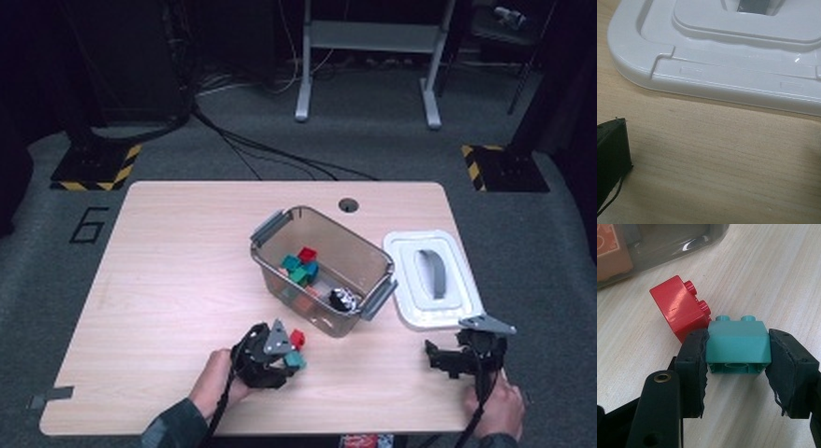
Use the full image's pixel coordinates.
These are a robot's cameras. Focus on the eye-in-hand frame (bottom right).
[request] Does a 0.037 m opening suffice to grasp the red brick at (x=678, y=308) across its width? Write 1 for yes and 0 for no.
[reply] 1
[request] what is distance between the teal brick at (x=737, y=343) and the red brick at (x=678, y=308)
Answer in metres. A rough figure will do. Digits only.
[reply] 0.04
